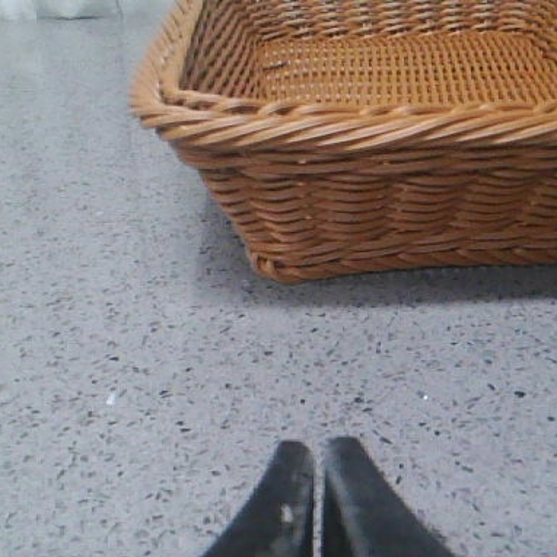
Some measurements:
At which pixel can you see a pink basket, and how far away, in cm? I can't spot any pink basket.
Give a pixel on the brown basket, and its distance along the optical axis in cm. (474, 190), 20.7 cm
